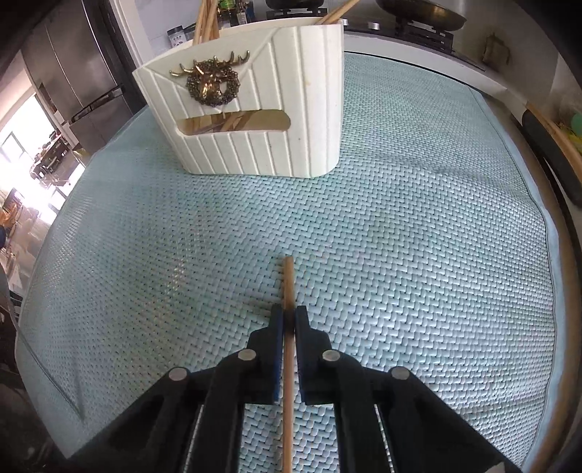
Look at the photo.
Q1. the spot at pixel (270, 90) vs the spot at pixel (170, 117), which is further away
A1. spot at pixel (170, 117)

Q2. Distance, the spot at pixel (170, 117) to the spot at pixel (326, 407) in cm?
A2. 23.2

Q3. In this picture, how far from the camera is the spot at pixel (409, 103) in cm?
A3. 23.7

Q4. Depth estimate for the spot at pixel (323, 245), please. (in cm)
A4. 15.2

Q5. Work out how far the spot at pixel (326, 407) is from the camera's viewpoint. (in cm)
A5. 10.7

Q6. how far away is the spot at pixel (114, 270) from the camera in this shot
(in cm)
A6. 16.7

